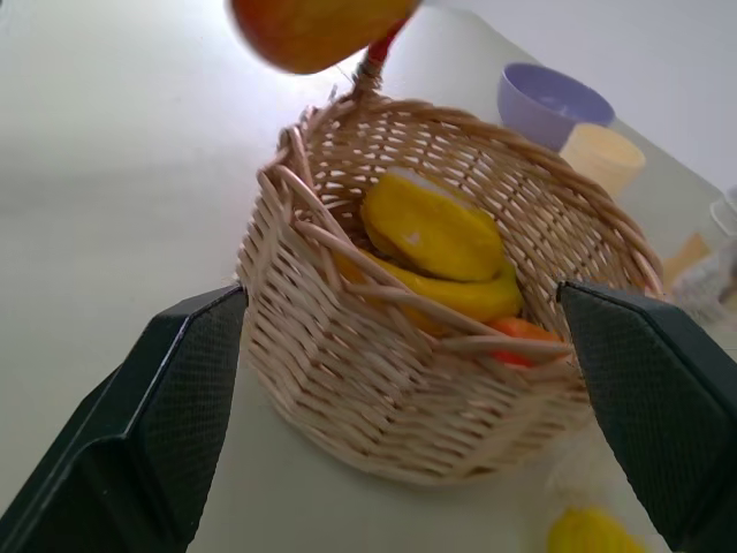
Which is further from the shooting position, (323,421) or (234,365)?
(323,421)

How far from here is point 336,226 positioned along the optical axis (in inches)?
6.17

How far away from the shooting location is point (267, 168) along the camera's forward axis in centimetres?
17.2

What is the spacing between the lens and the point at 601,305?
0.284 feet

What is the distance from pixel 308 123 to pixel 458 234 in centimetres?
11.5

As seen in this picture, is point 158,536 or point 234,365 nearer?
point 158,536

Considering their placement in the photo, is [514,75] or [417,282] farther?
[514,75]

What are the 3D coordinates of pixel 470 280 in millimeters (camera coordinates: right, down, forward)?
(65, 3, 276)

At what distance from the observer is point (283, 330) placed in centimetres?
18.2

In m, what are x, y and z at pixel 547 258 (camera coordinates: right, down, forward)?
(0.118, -0.011, 0.290)

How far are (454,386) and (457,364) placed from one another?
0.039 feet

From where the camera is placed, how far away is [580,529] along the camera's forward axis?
195 millimetres

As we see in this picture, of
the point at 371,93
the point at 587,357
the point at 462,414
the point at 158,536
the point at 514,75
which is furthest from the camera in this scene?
the point at 514,75

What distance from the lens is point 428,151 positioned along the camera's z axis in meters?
0.296

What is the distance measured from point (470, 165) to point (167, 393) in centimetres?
27.3

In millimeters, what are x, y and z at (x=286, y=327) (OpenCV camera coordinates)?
(-30, 21, 181)

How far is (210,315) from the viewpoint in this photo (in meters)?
0.080

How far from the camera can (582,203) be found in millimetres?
265

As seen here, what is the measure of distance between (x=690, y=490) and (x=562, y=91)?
1.913ft

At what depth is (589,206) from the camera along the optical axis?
26.2 centimetres

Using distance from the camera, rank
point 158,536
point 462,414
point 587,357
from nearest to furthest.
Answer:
point 158,536, point 587,357, point 462,414

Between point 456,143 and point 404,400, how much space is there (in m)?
0.186

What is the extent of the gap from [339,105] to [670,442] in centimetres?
21.2
